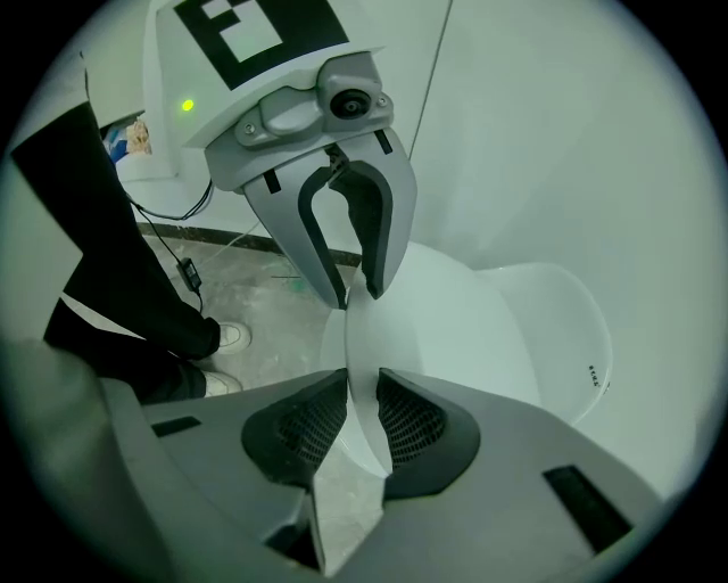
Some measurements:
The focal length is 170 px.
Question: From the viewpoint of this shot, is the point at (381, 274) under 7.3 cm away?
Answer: No.

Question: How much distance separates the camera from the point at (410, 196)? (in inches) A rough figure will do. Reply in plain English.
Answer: The camera is separated from the point at (410, 196) by 4 in.

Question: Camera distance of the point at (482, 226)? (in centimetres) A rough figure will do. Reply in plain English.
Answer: From where the picture was taken, the point at (482, 226) is about 69 cm away.

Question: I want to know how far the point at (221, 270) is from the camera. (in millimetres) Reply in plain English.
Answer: The point at (221, 270) lies at roughly 606 mm from the camera.

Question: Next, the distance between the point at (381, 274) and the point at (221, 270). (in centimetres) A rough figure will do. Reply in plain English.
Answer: Measured point to point, the point at (381, 274) and the point at (221, 270) are 79 cm apart.

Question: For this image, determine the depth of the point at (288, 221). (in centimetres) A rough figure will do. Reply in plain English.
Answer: The estimated depth of the point at (288, 221) from the camera is 9 cm.

